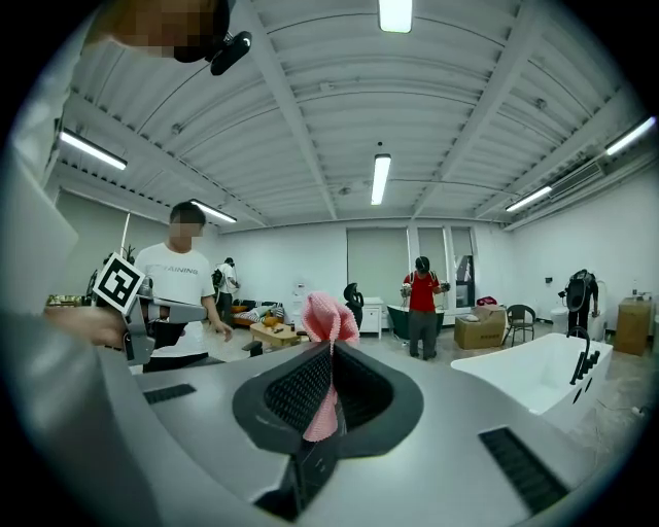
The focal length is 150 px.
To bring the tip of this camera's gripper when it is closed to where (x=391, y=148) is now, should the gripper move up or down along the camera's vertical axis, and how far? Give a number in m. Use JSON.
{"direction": "up", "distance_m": 1.600}

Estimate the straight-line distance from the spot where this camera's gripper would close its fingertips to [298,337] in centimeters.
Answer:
220.6

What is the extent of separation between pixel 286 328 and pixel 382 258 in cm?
267.4

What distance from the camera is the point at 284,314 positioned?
3720 millimetres

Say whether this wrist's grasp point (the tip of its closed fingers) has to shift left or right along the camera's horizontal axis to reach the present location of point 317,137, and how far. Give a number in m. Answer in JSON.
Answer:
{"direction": "left", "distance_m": 0.176}

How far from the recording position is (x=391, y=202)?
10.490 feet

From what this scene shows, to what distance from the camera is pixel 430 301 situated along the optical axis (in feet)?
6.14

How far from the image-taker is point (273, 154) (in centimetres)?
179.7

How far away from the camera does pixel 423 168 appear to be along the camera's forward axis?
2002mm

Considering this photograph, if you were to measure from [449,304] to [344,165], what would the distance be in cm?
379.4

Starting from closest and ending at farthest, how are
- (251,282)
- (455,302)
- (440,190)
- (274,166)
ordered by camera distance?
(274,166), (440,190), (455,302), (251,282)

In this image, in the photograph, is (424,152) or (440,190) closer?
(424,152)

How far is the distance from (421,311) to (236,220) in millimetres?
3911

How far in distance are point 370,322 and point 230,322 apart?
332.0 centimetres

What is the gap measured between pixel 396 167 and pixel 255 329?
132.04 inches

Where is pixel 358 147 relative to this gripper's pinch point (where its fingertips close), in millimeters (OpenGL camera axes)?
(350, 1593, -1633)

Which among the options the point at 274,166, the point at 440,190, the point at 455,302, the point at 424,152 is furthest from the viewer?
the point at 455,302

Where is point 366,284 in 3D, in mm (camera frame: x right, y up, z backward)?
(803, -477, -3670)

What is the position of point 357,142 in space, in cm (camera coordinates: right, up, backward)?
(31.6, 154.4, -164.7)

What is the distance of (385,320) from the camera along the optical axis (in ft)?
10.78

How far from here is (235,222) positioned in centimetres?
407.1

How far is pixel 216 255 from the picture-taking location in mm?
4074

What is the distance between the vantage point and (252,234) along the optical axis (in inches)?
162.76

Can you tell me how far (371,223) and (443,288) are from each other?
247.0 centimetres

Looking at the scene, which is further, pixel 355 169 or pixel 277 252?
pixel 277 252

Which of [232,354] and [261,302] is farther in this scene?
[261,302]

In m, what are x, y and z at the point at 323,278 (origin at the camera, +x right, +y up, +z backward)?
(-0.215, -0.331, -3.736)
